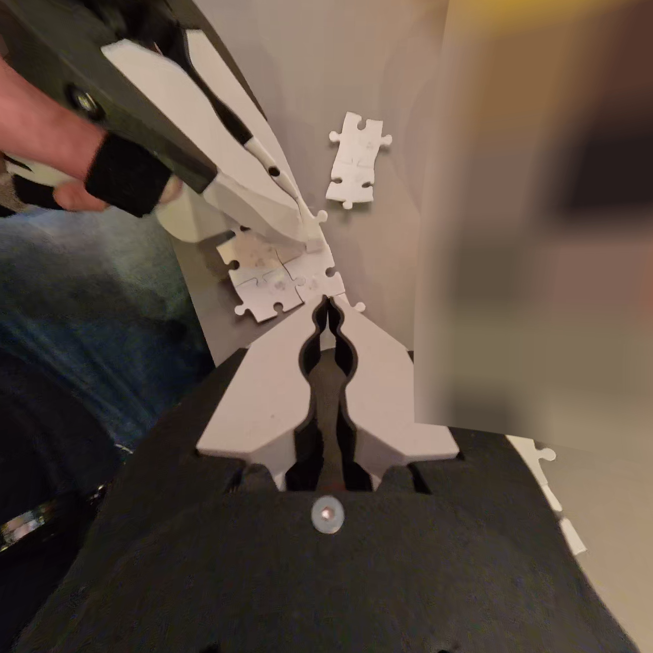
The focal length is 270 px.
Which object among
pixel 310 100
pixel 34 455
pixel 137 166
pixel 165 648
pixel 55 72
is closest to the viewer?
pixel 165 648

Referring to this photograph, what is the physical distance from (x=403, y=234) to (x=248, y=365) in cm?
12.2

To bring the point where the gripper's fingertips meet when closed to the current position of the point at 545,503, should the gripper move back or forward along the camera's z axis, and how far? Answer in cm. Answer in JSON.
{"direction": "back", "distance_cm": 9.7}

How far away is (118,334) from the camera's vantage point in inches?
8.63

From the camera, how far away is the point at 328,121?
0.591ft

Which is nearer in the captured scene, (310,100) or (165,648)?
(165,648)

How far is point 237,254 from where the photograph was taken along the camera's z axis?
0.511 feet

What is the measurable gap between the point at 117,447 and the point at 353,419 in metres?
0.209

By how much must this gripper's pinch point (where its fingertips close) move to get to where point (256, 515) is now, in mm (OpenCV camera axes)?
(-13, 49, -103)

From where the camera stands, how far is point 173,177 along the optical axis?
0.362 feet

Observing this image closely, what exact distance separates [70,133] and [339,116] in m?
0.148

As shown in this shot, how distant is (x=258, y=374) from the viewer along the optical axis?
8.5cm

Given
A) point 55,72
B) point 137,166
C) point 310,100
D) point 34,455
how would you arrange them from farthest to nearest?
point 310,100 → point 34,455 → point 137,166 → point 55,72

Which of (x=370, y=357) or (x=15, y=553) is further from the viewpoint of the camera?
(x=15, y=553)

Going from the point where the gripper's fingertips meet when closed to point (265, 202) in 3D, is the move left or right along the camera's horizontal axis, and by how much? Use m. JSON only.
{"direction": "left", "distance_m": 0.027}

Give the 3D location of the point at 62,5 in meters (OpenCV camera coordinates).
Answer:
(-0.073, -0.089, 0.076)

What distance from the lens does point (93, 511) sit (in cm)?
15.2

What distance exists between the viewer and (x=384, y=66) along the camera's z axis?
0.181m

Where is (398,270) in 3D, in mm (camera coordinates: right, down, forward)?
(42, -33, 159)

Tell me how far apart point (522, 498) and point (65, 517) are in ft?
0.661

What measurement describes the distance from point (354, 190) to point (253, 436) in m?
0.151

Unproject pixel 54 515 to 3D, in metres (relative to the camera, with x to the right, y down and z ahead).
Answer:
(-0.134, 0.093, 0.135)

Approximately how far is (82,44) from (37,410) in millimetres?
195

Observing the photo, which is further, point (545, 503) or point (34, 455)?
point (34, 455)

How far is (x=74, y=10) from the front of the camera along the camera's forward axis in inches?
3.07

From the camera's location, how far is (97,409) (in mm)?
203

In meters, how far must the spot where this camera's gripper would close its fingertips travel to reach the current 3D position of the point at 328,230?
0.047
